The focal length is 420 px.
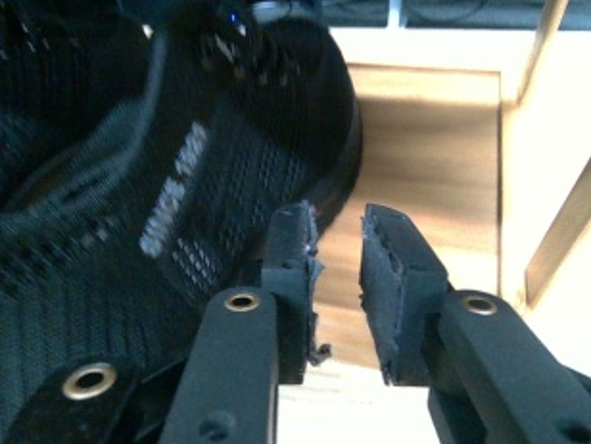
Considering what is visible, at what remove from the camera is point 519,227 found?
0.192 m

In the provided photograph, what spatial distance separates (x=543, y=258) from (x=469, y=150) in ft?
0.305

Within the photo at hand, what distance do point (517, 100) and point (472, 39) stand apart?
3.19 inches

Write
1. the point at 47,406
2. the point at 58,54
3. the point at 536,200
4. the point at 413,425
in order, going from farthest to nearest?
the point at 58,54 > the point at 536,200 > the point at 413,425 > the point at 47,406

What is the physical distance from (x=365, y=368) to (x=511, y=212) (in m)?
0.103

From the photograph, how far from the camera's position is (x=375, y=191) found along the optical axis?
22.4 cm

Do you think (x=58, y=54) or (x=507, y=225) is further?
(x=58, y=54)

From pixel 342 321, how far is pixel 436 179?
0.098 m

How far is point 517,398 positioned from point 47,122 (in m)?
0.230

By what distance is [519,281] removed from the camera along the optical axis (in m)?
0.175

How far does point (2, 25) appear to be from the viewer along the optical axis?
20.8cm

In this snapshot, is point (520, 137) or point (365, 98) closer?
point (520, 137)

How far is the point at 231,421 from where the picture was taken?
4.9cm

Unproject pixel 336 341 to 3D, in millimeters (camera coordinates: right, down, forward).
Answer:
(17, 49, 173)

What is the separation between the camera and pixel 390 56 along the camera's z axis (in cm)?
30.2

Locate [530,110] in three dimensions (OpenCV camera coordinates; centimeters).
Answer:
(13.8, -6.5, 24.2)

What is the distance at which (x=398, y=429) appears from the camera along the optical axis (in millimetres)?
155

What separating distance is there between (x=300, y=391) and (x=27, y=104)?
18.6 centimetres

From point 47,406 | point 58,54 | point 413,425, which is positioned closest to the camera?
point 47,406

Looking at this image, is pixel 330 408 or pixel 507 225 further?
pixel 507 225

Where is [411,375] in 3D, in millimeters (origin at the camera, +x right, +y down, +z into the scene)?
(23, 31, 82)

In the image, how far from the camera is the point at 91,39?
243 mm

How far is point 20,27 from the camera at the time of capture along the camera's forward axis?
0.698ft
